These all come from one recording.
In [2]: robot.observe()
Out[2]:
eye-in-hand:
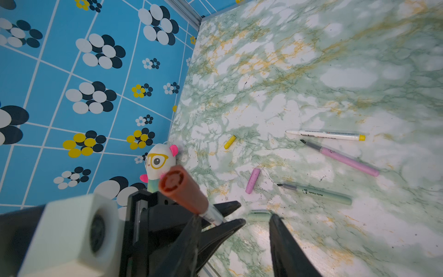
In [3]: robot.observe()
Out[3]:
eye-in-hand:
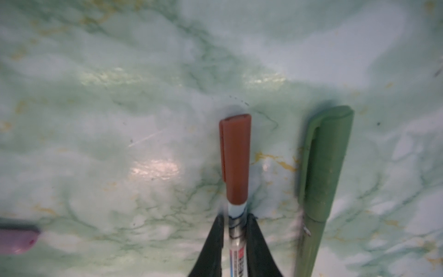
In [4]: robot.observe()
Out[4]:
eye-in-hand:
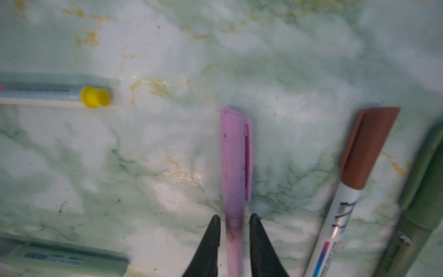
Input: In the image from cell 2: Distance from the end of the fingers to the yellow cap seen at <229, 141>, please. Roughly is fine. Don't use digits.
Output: Thirty-two centimetres
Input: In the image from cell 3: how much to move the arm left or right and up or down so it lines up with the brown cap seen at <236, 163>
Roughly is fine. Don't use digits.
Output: Zero centimetres right; five centimetres up
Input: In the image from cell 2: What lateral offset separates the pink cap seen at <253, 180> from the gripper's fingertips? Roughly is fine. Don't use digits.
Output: Five centimetres right
